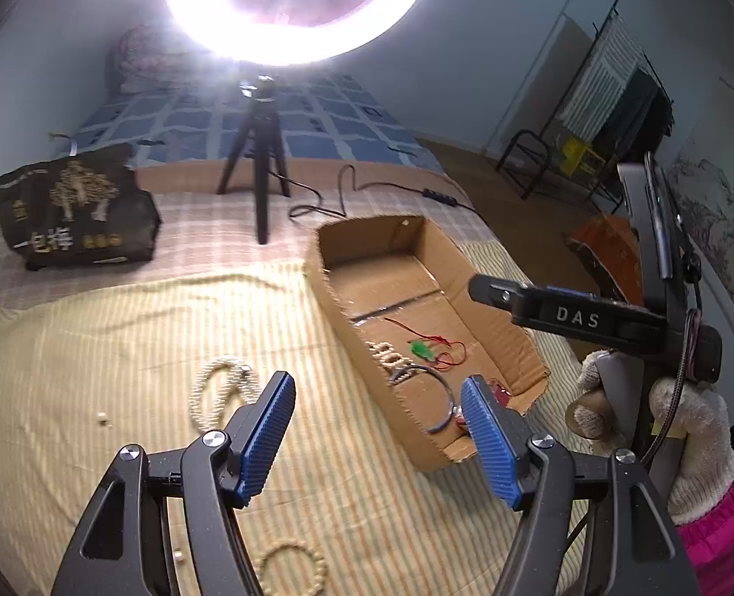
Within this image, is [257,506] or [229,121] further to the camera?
[229,121]

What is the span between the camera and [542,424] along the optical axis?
1.030 ft

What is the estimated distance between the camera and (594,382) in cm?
14.4

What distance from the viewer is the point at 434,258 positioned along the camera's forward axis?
1.298 feet

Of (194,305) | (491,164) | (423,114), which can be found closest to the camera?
(194,305)

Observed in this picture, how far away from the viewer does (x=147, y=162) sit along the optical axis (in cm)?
41.8

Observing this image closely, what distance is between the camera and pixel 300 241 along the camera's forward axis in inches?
15.36

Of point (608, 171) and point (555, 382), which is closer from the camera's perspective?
point (555, 382)

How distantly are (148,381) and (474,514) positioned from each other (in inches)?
12.92

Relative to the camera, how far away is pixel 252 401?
0.804ft

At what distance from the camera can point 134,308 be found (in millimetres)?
256

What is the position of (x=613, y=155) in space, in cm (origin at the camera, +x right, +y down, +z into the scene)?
(190.6, -111.9, 162.8)

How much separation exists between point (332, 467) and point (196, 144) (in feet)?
2.01

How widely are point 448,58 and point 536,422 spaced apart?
1868mm

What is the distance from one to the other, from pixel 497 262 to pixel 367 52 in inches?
57.46

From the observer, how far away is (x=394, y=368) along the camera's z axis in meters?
0.30

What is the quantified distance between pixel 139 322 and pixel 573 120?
220.7cm

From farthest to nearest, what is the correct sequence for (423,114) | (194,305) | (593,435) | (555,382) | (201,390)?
(423,114) → (555,382) → (194,305) → (201,390) → (593,435)

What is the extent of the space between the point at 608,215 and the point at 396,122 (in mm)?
1332

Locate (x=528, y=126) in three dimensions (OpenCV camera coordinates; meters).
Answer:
(1.198, -1.294, 1.823)

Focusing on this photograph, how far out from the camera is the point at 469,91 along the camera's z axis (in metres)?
1.56

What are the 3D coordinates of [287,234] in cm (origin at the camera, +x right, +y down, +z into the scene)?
(-10.4, -8.3, 39.3)
